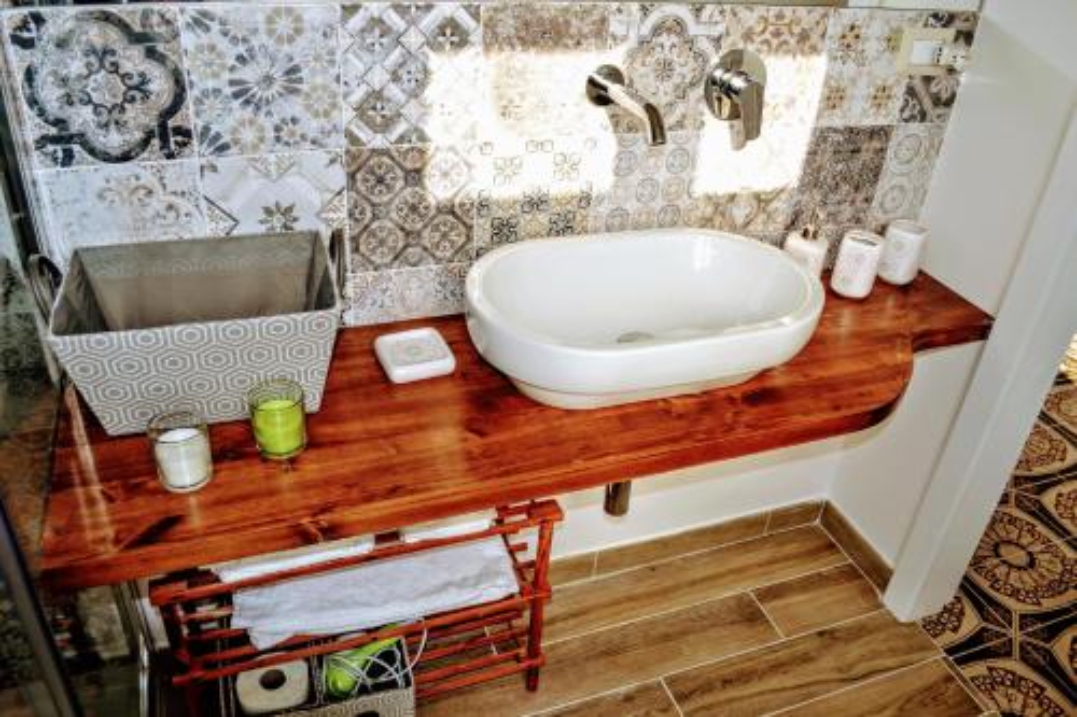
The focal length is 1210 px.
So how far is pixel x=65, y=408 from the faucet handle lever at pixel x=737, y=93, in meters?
0.88
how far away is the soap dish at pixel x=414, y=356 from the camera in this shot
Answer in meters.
1.48
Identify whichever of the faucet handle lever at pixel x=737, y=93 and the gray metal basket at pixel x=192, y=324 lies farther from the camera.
faucet handle lever
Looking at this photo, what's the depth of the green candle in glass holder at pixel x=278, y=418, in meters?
1.30
